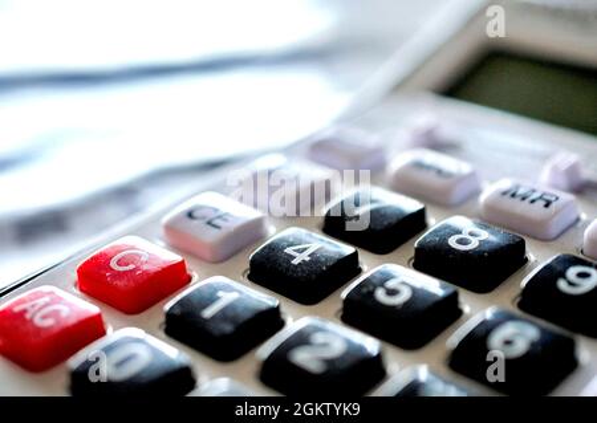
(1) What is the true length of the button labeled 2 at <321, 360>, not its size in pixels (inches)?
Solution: 0.5
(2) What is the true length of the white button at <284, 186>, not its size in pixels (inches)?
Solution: 0.6
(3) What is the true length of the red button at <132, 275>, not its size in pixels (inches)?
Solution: 0.5
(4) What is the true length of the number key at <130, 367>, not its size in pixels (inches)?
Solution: 0.5
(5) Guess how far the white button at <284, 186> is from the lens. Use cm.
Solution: 19.5
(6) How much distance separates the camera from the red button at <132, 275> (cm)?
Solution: 17.7
